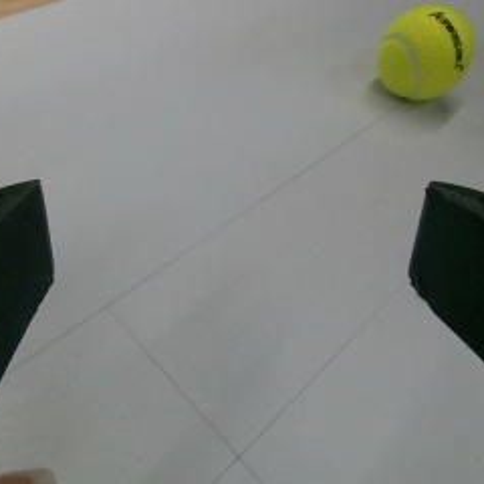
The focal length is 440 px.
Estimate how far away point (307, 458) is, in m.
0.178
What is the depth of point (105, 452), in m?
0.171
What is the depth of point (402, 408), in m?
0.193
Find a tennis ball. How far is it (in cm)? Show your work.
Location: (424, 55)
Endpoints: (381, 39), (468, 64)
Apparent span = sqrt((468 - 381)^2 + (64 - 39)^2) = 91 px
Physical span: about 6.3 cm
Distance = focal length * physical span / apparent span = 440 * 6.3 / 91 = 30.5 cm
